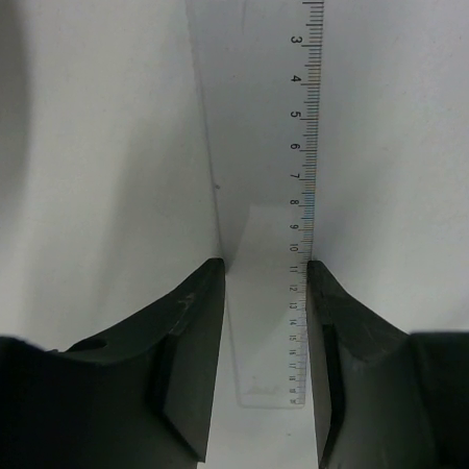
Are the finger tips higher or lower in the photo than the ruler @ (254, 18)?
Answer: lower
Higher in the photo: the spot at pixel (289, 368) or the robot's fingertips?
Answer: the robot's fingertips
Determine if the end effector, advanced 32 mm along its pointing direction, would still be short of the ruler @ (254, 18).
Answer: no
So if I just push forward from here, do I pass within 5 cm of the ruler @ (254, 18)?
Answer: no
